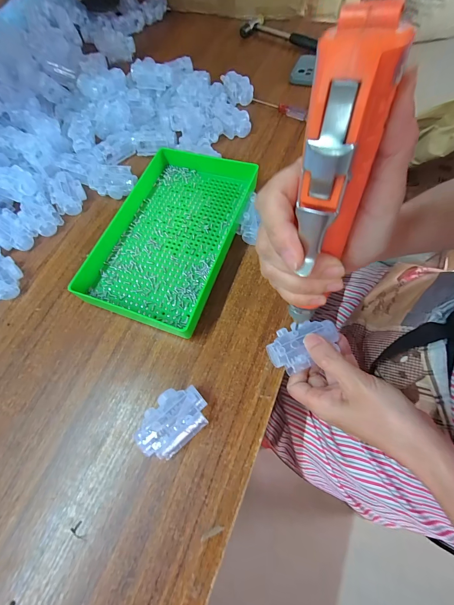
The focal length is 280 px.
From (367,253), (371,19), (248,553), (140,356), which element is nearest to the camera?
(371,19)

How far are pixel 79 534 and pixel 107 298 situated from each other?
0.731ft

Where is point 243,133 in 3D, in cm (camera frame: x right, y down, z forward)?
(2.4, -26.3, 43.3)

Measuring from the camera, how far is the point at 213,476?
260 millimetres

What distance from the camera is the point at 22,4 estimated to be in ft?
1.740

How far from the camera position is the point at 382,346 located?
0.355m

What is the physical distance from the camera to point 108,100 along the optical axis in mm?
439

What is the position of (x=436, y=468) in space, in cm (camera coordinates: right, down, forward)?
(14.6, 11.6, 21.1)

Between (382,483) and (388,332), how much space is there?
0.555ft

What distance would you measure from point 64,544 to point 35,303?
250 mm

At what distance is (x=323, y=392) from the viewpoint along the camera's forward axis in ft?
0.886

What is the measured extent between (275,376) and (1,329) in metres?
0.328

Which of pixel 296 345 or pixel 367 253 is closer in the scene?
pixel 367 253

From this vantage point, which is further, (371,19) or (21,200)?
(21,200)

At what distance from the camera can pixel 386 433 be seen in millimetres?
228

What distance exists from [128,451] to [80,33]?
811mm

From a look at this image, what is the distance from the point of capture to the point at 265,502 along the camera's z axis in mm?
852

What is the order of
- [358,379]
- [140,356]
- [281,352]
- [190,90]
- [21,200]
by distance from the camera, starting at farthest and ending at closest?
[190,90]
[21,200]
[140,356]
[281,352]
[358,379]

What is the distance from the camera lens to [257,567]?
804mm

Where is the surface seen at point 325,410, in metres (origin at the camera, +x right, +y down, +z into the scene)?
(0.086, 0.095, 0.257)

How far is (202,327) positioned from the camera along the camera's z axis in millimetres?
319

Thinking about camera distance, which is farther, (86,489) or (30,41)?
(30,41)

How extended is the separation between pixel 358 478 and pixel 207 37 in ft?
2.805
